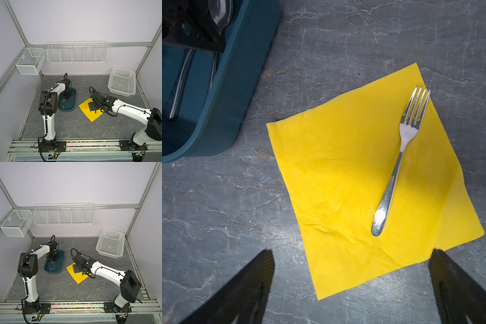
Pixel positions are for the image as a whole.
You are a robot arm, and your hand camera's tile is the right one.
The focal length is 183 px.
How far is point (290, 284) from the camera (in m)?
0.219
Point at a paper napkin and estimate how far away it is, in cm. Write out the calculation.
Position in the image: (335, 168)
Edge pixels: (293, 209), (452, 149)
Size in pixels = √((452 - 293)² + (209 - 149)²) = 170 px
Actual size ≈ 19.8 cm
Distance = focal length · actual size / size in pixels = 183 · 19.8 / 170 = 21.3 cm
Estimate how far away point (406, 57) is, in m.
0.224
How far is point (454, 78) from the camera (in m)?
0.216
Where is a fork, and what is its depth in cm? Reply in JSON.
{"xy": [400, 159], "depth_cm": 21.0}
